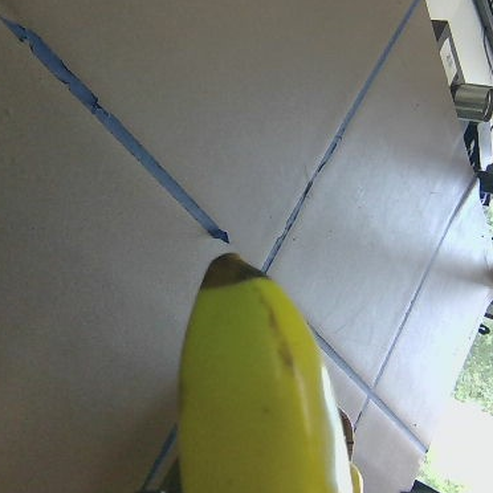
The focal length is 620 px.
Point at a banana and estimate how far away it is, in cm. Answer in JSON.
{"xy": [261, 441], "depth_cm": 12.2}
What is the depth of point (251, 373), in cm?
13.1
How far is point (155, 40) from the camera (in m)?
0.434
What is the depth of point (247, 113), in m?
0.531
